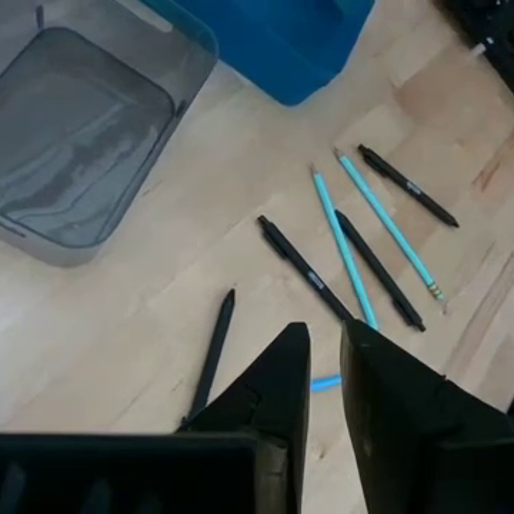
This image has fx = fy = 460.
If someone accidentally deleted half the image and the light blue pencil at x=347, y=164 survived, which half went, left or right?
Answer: left
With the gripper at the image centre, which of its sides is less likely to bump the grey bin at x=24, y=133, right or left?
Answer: right
